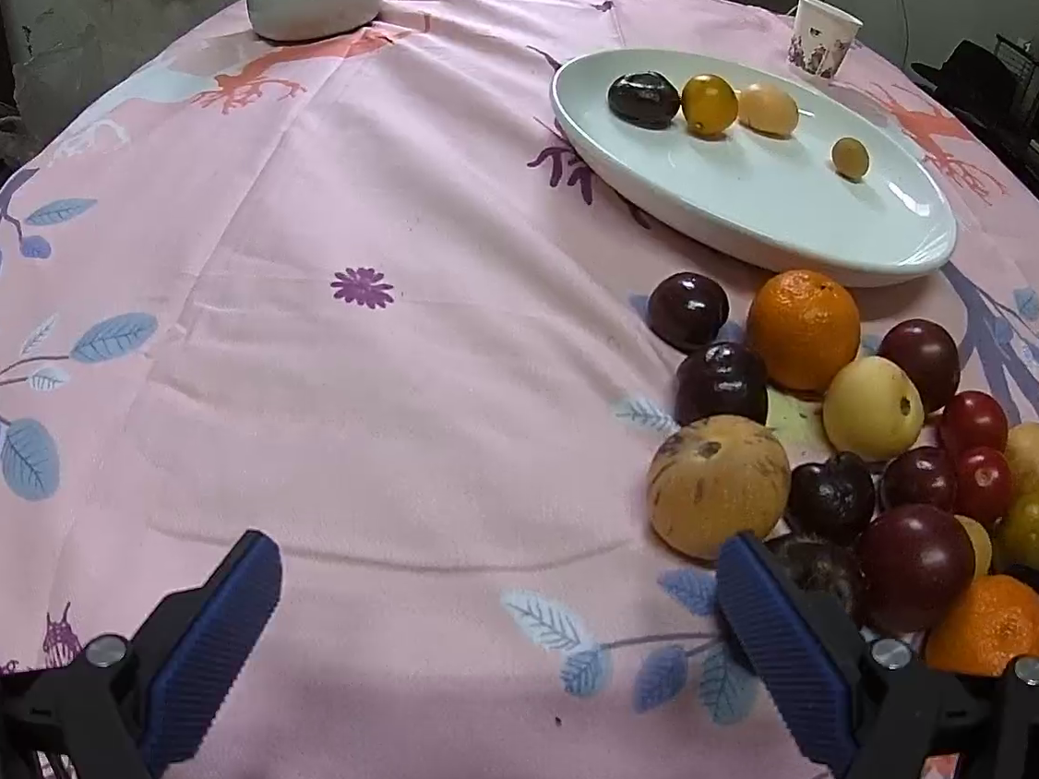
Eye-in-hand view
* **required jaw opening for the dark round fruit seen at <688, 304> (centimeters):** 3
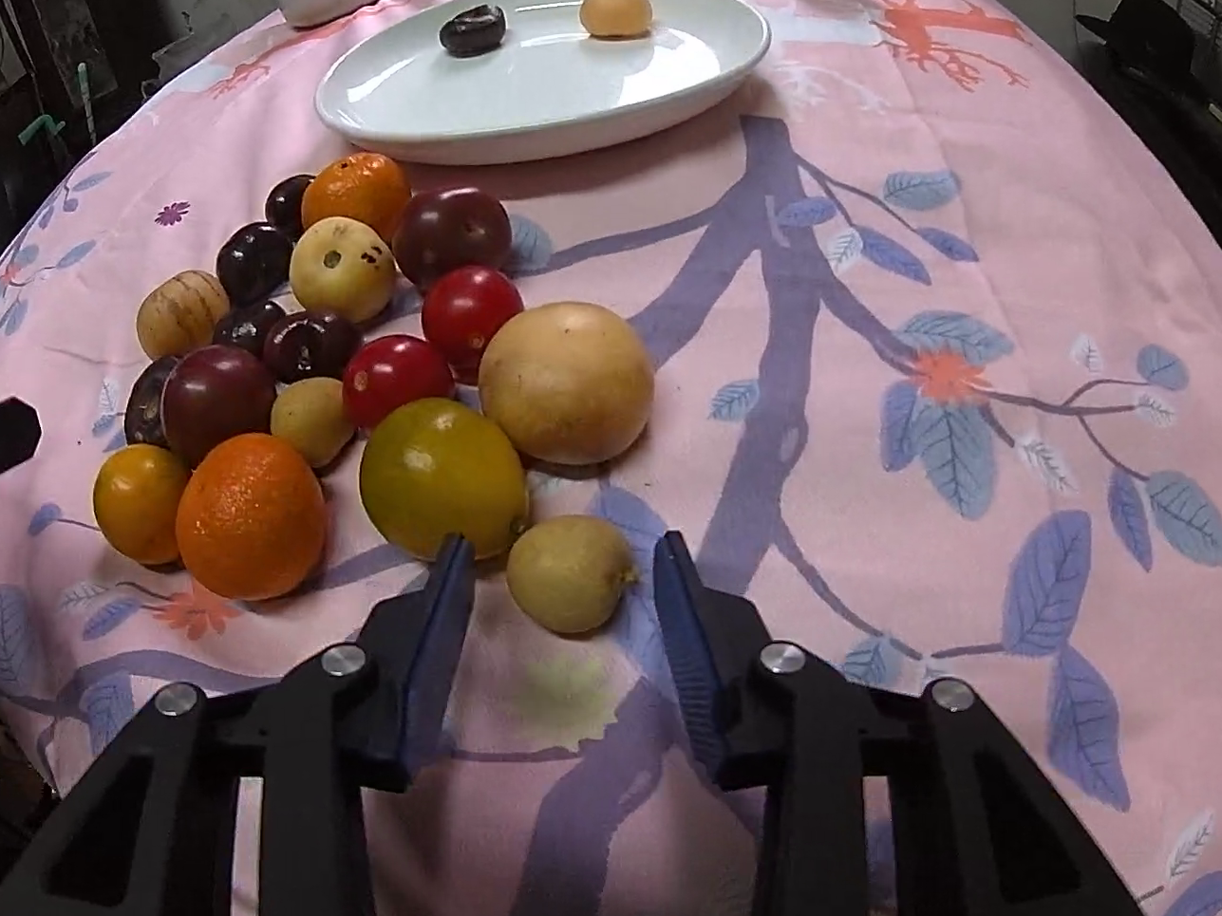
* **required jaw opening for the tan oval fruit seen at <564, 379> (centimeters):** 4
